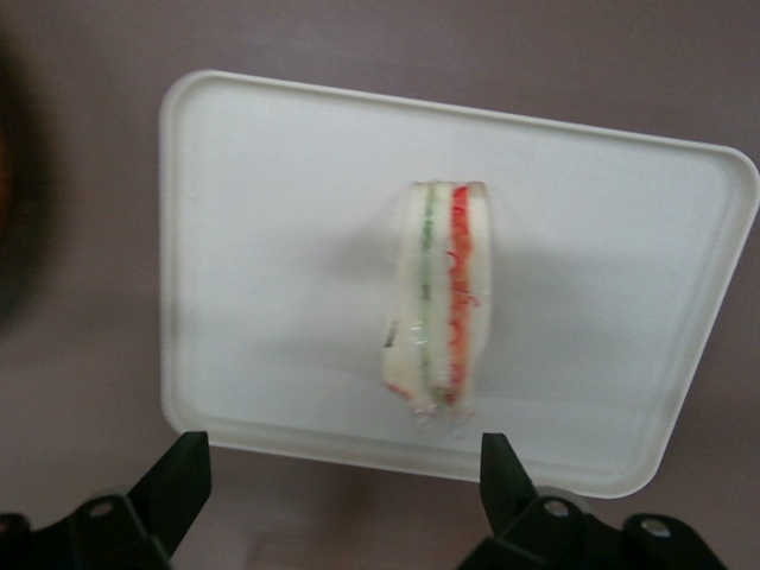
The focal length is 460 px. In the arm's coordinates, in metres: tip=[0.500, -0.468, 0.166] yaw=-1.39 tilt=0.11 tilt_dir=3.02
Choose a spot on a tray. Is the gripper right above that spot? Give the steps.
Tray: pixel (273, 214)
Spot straight below the gripper: (372, 300)
Error right in the image ≈ -0.065 m
Error up in the image ≈ 0.062 m
Image right, in the arm's axes = (cos(yaw), sin(yaw)) = (cos(-1.39), sin(-1.39)) = (0.180, -0.984)
Image up, in the arm's axes = (-sin(yaw), cos(yaw)) = (0.984, 0.180)
Move = error right · image right + error up · image up = -0.065 · (0.180, -0.984) + 0.062 · (0.984, 0.180) = (0.049, 0.075) m
Goal = tip + move = (0.500, -0.468) + (0.049, 0.075) = (0.549, -0.393) m
Distance to move = √(0.049² + 0.075²) = 0.090 m
Lined up (within 0.02 m)? 0.090 ≥ 0.02, so no
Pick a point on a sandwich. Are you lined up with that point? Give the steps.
Sandwich: pixel (438, 305)
Spot straight below the gripper: (372, 300)
Error right in the image ≈ 0.041 m
Error up in the image ≈ 0.018 m
Image right, in the arm's axes = (cos(yaw), sin(yaw)) = (cos(-1.39), sin(-1.39)) = (0.180, -0.984)
Image up, in the arm's axes = (-sin(yaw), cos(yaw)) = (0.984, 0.180)
Move = error right · image right + error up · image up = 0.041 · (0.180, -0.984) + 0.018 · (0.984, 0.180) = (0.025, -0.037) m
Goal = tip + move = (0.500, -0.468) + (0.025, -0.037) = (0.525, -0.505) m
Distance to move = √(0.025² + (-0.037)²) = 0.045 m
Lined up (within 0.02 m)? 0.045 ≥ 0.02, so no
